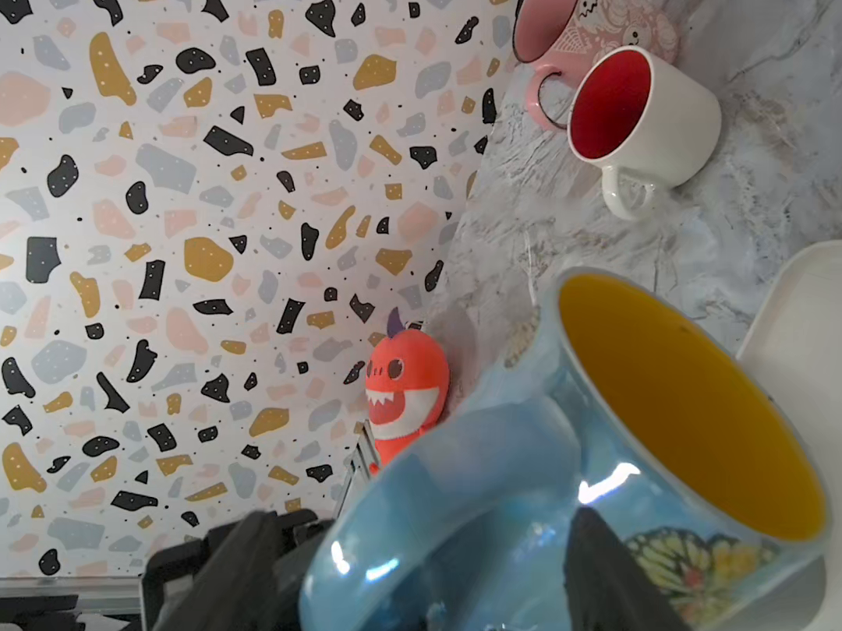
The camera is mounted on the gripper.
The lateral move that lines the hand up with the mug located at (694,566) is six centimetres right.
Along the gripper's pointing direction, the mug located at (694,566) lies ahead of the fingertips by one centimetre.
